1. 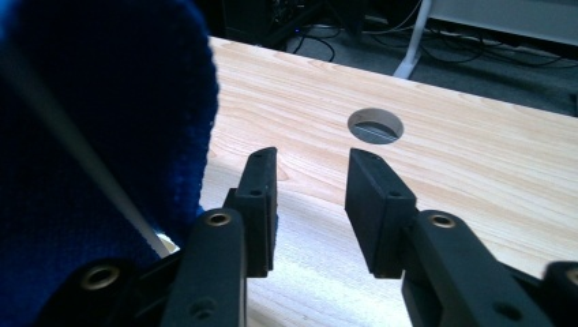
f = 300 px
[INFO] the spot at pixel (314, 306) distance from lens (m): 0.17
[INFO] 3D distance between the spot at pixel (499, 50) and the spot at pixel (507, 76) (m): 0.24
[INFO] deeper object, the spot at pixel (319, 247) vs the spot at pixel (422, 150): spot at pixel (422, 150)
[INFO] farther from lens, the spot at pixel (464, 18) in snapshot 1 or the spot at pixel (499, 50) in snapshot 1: spot at pixel (499, 50) in snapshot 1
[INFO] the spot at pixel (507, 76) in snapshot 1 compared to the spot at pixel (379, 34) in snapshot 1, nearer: spot at pixel (507, 76) in snapshot 1
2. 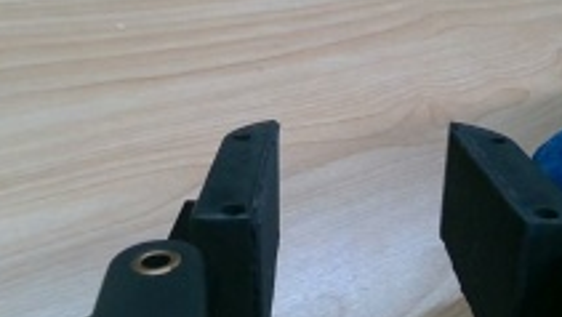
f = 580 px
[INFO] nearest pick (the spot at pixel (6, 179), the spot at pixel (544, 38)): spot at pixel (6, 179)
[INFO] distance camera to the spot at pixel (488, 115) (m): 0.26
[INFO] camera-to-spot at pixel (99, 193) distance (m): 0.20
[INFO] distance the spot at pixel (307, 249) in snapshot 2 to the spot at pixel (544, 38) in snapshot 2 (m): 0.20
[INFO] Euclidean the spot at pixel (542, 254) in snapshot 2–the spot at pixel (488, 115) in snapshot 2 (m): 0.20
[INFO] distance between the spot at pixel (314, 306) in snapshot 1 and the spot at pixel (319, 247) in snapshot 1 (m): 0.04
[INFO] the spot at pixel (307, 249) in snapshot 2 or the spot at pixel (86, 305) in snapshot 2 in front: spot at pixel (86, 305) in snapshot 2
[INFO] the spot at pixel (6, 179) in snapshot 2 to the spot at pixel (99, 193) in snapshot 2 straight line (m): 0.03
